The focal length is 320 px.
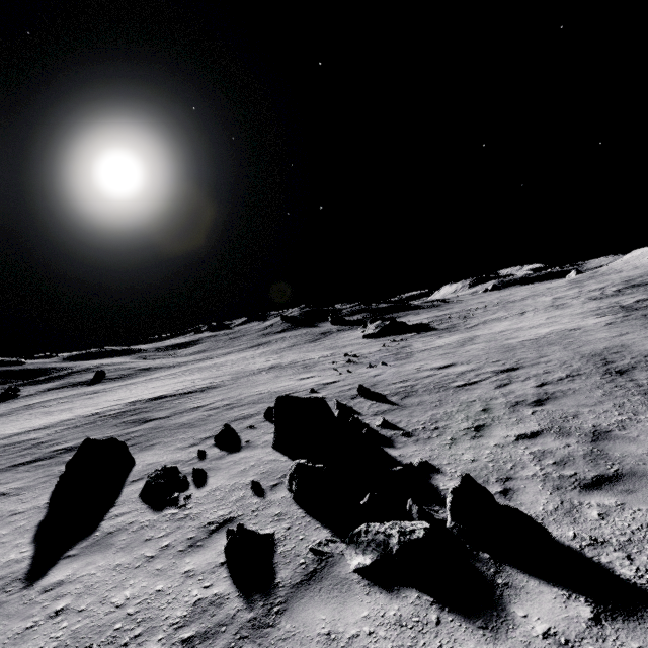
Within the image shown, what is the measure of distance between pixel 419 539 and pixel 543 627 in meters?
1.29

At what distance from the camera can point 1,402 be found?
131ft

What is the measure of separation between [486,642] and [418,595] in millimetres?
721

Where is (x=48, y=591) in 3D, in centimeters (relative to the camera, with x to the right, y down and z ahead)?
(-376, 365, 441)

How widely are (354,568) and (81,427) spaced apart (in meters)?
18.1

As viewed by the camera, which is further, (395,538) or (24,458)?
(24,458)

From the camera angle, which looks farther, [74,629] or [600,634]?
[74,629]

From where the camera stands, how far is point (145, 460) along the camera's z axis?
9617mm

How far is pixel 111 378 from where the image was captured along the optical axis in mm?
47844

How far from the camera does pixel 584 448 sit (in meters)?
5.85

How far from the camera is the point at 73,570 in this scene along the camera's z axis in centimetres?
480

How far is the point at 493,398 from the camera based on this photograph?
31.3 ft

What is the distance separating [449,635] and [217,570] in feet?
9.58

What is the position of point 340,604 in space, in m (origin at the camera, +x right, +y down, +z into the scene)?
(0.18, 2.97, 3.42)

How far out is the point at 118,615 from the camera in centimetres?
379

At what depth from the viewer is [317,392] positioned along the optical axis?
1478 cm

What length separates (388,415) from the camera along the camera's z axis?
32.1 feet

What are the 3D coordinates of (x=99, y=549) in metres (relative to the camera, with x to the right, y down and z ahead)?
(-3.64, 3.65, 5.25)

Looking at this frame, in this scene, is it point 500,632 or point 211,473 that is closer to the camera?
point 500,632

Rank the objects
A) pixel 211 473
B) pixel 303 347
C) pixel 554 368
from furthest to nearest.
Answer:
pixel 303 347
pixel 554 368
pixel 211 473

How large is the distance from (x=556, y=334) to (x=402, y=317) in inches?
1917

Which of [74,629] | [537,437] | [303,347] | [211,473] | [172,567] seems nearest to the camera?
[74,629]

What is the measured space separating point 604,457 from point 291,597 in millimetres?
5460
